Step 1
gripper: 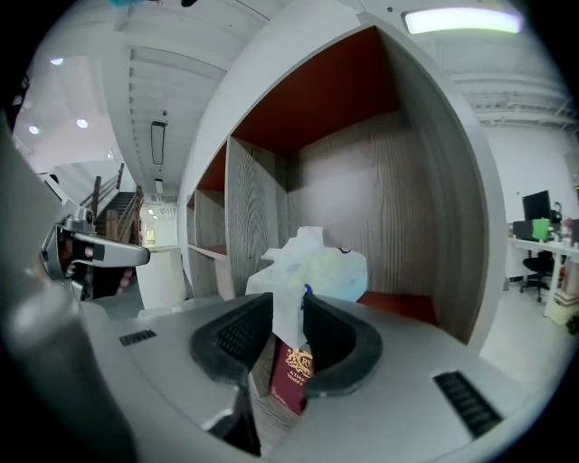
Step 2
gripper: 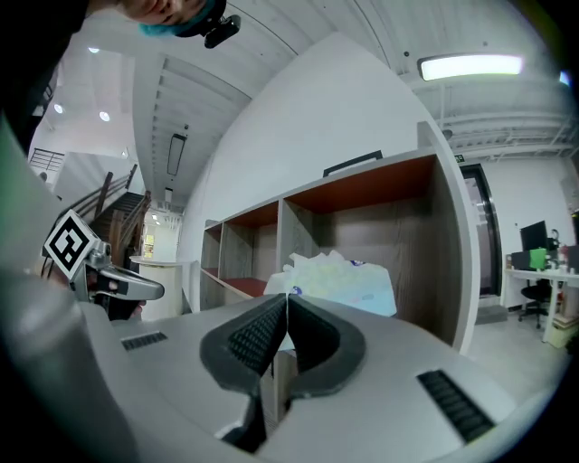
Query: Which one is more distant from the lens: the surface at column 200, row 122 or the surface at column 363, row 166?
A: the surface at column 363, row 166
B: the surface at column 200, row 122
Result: B
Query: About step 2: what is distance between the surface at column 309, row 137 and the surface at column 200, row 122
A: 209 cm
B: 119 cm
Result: A
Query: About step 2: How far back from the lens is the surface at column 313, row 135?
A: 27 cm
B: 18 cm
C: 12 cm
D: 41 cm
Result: D
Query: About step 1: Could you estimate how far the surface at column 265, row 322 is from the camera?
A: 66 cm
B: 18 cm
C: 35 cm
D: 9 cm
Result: D
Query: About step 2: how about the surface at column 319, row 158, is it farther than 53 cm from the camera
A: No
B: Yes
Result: A
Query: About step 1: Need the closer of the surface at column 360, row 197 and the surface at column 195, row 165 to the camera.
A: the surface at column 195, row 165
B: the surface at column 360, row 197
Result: B
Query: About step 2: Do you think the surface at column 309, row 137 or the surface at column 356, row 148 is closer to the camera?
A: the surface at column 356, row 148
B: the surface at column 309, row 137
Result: A
